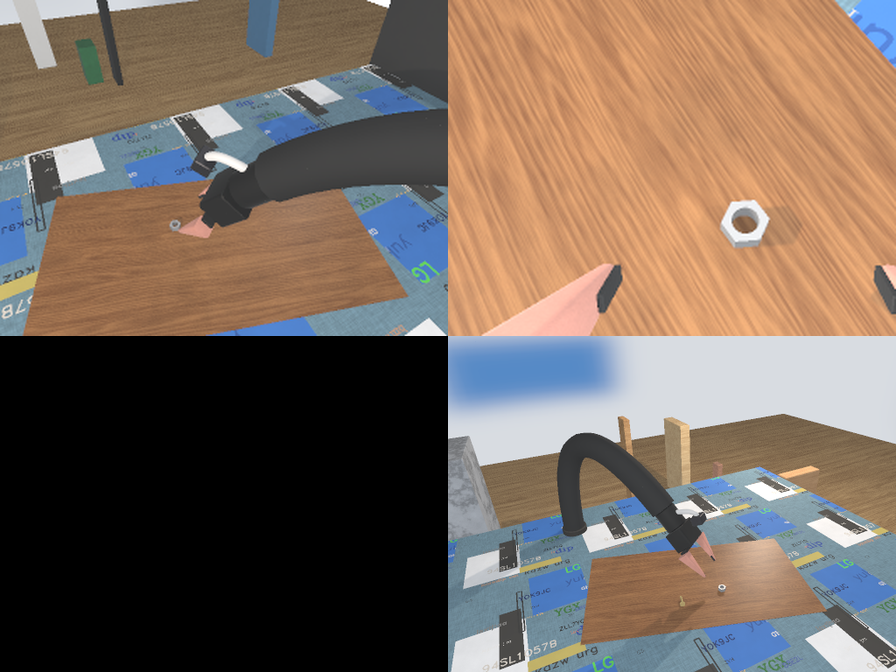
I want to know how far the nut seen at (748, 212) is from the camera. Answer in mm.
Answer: The depth is 205 millimetres.
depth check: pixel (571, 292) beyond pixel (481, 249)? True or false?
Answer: False.
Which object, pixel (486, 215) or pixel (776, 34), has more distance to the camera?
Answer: pixel (776, 34)
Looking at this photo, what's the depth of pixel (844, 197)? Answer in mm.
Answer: About 209 millimetres.
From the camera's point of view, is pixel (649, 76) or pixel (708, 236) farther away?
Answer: Farther: pixel (649, 76)
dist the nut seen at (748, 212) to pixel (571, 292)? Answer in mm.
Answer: Around 107 millimetres, point to point.
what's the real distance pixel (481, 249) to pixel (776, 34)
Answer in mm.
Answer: Just about 189 millimetres.
